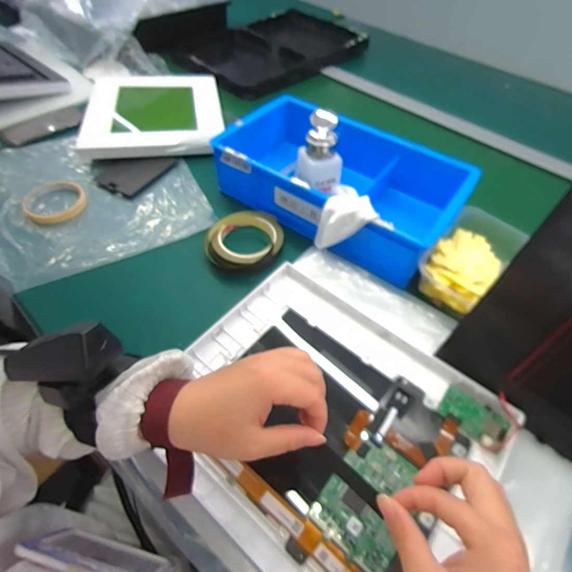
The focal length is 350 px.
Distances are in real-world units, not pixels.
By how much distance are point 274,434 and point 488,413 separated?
0.246m

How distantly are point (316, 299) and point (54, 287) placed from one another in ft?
1.138

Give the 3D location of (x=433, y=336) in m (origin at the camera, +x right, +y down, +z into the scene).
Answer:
(0.167, 0.057, 0.400)

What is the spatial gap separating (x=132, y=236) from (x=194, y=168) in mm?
180

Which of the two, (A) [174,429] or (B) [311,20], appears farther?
(B) [311,20]

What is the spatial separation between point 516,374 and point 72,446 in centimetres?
38.1

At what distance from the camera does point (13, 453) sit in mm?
252

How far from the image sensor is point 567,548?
29.5cm

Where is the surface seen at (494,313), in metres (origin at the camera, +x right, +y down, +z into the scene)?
(0.198, 0.026, 0.335)

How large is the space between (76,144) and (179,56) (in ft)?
1.675

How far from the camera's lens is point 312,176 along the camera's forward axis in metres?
0.466

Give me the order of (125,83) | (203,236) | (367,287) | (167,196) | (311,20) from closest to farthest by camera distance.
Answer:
(367,287), (203,236), (167,196), (125,83), (311,20)

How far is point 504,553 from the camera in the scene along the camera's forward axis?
0.569 ft

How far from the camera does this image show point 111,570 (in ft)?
0.779

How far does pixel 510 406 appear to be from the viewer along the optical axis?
0.346m

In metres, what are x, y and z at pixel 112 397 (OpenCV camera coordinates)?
(-0.107, 0.068, 0.217)

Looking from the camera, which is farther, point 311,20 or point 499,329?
point 311,20

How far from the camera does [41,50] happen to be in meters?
0.893

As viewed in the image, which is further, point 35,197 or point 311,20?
point 311,20

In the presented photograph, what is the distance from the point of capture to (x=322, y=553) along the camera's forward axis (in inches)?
10.99

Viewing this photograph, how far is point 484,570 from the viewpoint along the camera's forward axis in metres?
0.171

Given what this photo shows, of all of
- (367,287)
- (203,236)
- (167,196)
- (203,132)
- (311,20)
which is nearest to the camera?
(367,287)

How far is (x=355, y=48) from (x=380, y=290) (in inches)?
31.74
